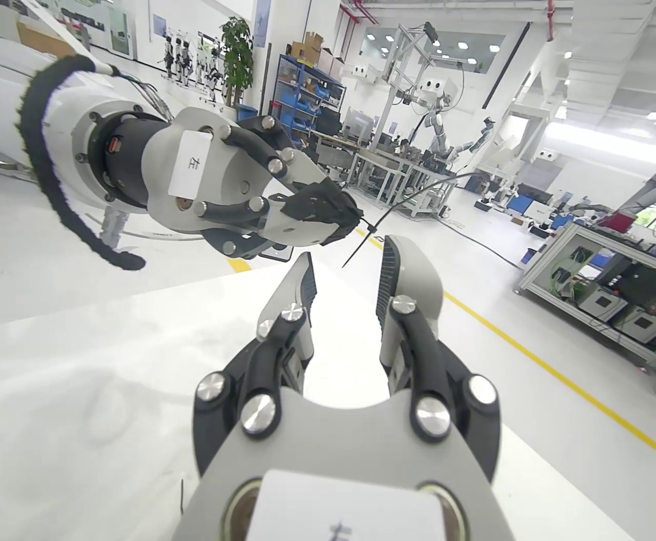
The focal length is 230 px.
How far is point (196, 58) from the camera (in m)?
4.583
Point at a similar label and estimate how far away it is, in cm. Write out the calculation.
Location: (337, 512)
Endpoints: (255, 505), (441, 505)
Span in the image = 441 − 255 = 186 px
Real span ≈ 3.4 cm
Depth = focal length × real span ÷ span in the image = 230 × 3.4 ÷ 186 = 4.2 cm
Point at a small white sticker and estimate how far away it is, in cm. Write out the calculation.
Location: (188, 163)
Endpoints: (181, 197), (197, 132)
Span in the image = √((197 − 181)² + (197 − 132)²) = 67 px
Real span ≈ 3.9 cm
Depth = focal length × real span ÷ span in the image = 230 × 3.9 ÷ 67 = 13.4 cm
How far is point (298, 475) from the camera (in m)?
0.046
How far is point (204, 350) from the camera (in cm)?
31.6
